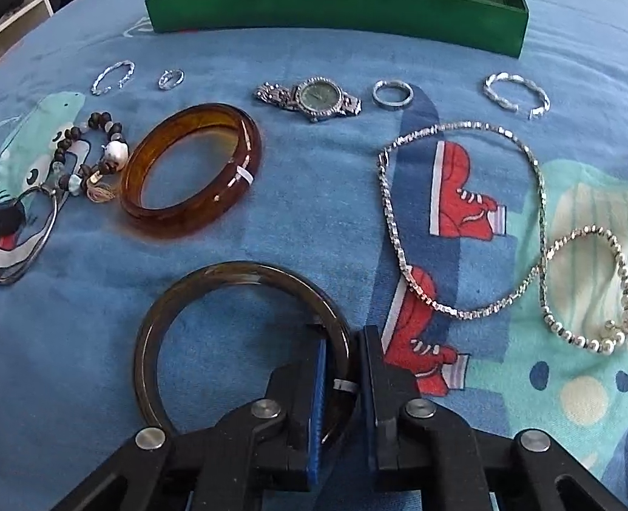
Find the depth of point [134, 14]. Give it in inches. 12.9 in
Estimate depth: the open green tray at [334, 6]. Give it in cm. 20.9 cm
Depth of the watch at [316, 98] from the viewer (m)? 0.174 m
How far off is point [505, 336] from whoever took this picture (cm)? 11.2 cm
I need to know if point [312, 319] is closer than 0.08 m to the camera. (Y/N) N
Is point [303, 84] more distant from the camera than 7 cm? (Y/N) Y
